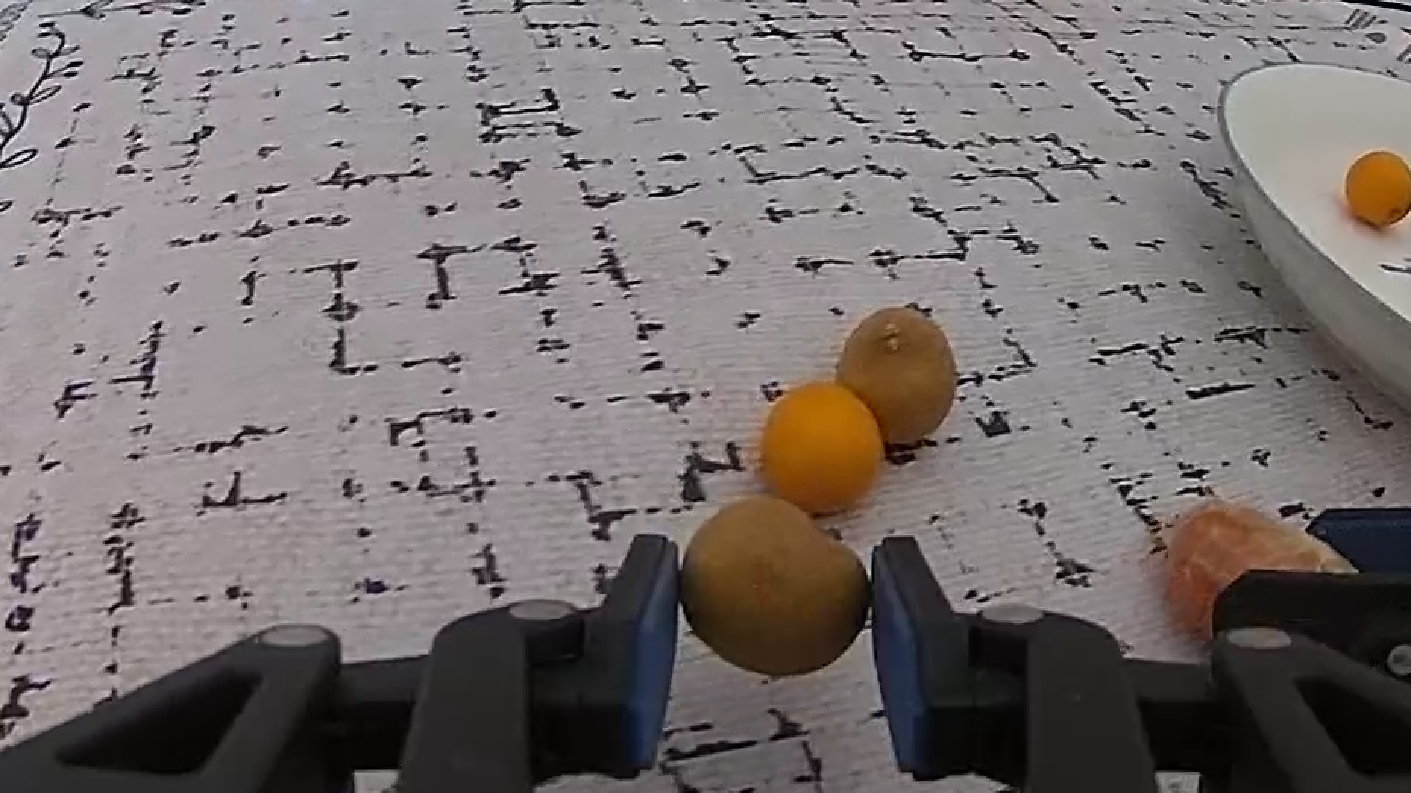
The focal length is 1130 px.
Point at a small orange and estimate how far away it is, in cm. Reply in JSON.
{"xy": [821, 451], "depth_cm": 21.0}
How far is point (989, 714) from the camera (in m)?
0.098
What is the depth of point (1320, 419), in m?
0.262
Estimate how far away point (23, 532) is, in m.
0.173
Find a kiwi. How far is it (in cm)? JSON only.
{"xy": [897, 361], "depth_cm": 22.6}
